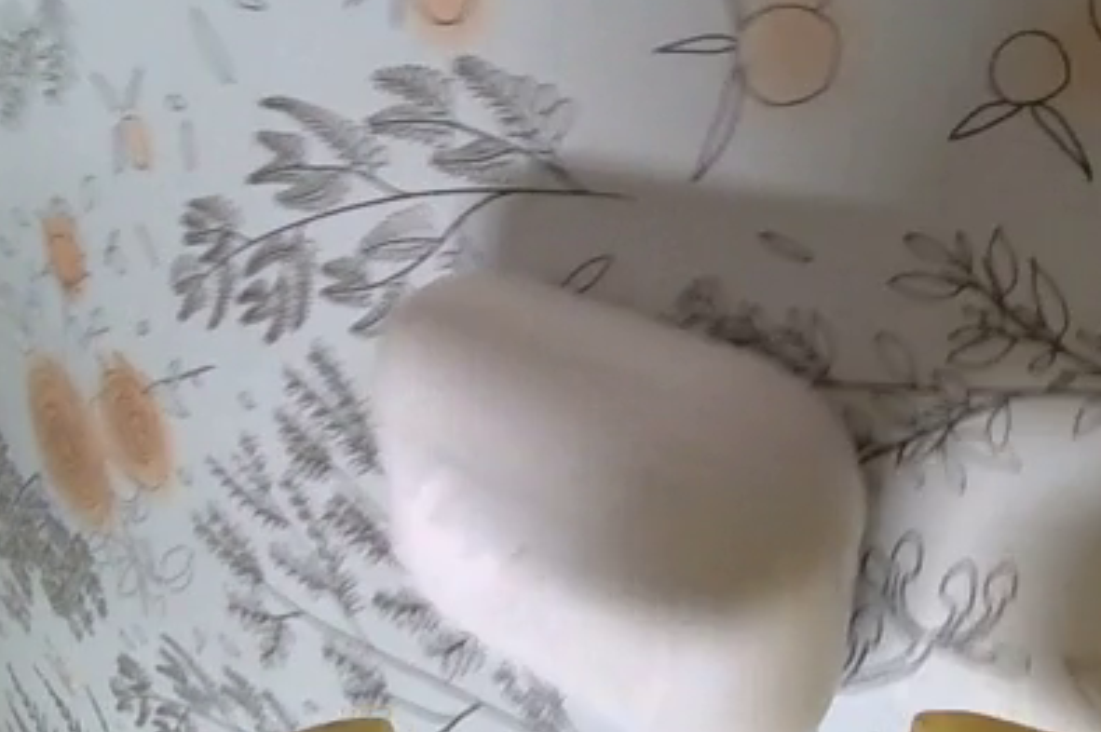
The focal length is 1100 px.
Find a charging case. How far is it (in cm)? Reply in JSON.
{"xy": [624, 507], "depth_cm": 9.9}
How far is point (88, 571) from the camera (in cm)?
26.9
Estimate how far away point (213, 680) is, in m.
0.233
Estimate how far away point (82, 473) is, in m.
0.250
